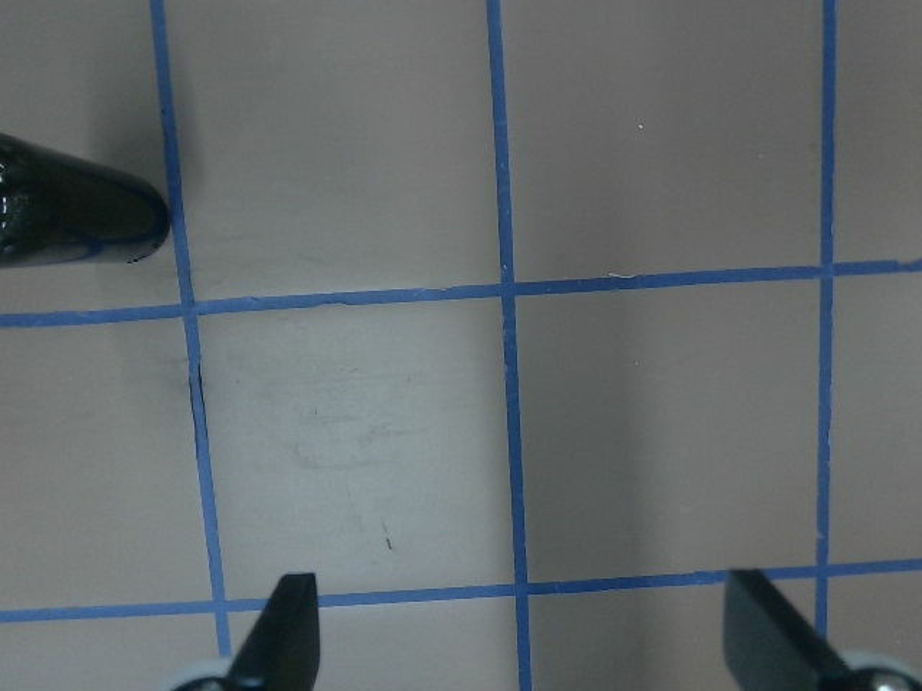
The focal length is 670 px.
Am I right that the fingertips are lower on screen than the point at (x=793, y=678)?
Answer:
No
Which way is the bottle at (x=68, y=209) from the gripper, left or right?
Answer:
Left
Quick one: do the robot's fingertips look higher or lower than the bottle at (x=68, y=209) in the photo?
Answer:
Lower
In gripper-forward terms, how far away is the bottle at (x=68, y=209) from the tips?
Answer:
0.220 meters
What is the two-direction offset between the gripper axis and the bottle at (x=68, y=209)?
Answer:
Left by 0.232 meters / up by 0.112 meters
